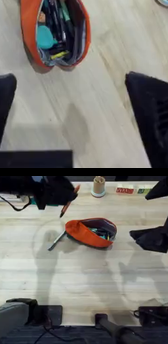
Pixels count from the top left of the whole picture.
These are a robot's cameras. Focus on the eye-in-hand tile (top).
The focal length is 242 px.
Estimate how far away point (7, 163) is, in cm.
9.2
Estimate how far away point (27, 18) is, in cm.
39.3
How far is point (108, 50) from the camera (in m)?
0.51
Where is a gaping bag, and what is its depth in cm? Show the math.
Pixel: (53, 12)
Edge pixels: (20, 11), (82, 4)
Apparent span = sqrt((82 - 20)^2 + (11 - 4)^2) = 62 px
True span ≈ 10.7 cm
Depth = focal length * true span / apparent span = 242 * 10.7 / 62 = 41.8 cm
